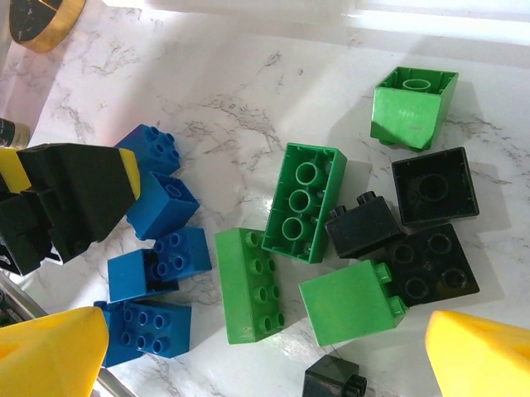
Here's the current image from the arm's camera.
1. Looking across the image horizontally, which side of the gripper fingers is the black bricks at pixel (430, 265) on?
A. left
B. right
B.
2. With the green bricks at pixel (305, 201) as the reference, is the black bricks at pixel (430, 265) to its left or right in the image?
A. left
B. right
B.
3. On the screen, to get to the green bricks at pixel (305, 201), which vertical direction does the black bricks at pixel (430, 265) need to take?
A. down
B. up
B.
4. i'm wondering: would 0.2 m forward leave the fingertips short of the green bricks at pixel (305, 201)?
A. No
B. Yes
A.
